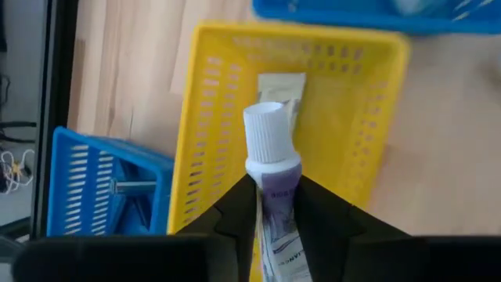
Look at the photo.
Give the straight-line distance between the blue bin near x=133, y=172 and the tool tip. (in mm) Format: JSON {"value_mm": 182}
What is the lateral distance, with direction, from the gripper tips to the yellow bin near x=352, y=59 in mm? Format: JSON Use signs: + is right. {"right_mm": 45}
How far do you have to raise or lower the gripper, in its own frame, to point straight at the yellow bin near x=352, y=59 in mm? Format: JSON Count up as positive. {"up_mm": 51}
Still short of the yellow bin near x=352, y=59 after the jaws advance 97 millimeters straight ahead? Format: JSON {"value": false}
